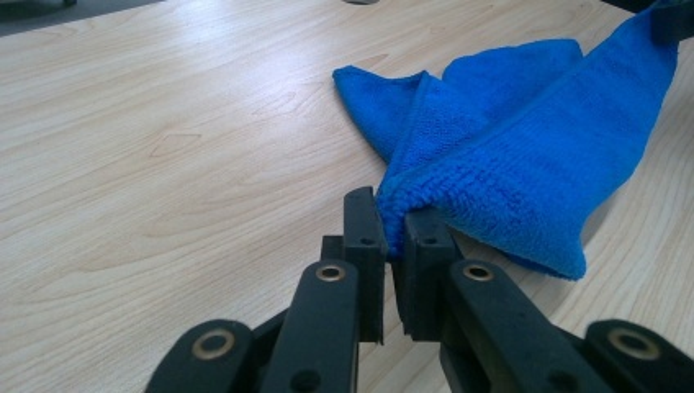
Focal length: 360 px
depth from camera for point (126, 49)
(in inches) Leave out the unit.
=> 10.8
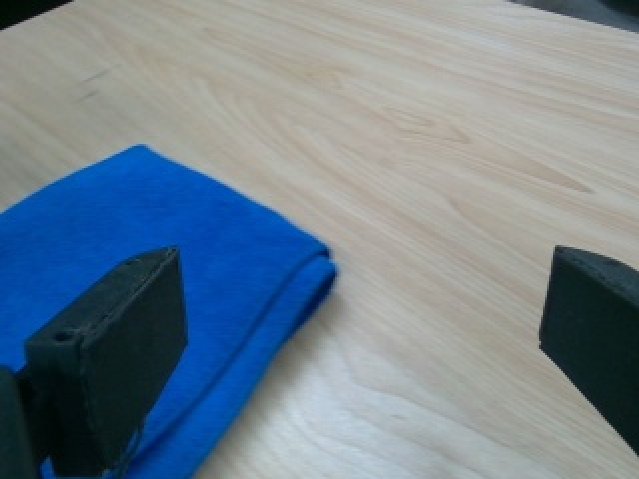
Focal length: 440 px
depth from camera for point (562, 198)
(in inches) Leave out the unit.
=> 8.9
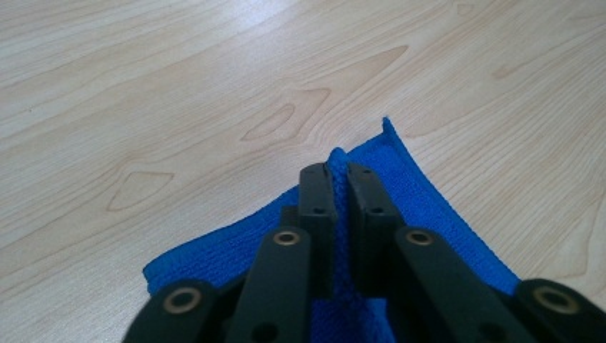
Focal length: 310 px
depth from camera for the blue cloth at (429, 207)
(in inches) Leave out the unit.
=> 6.0
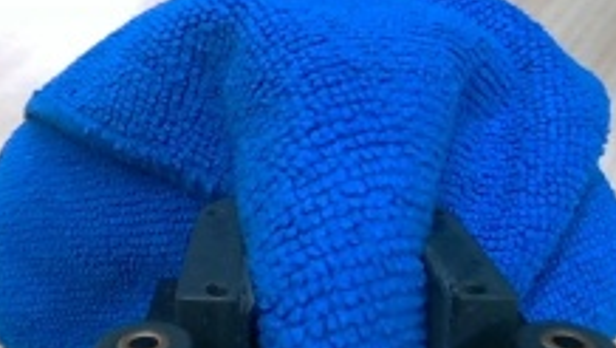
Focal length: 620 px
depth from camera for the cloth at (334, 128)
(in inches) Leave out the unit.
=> 3.6
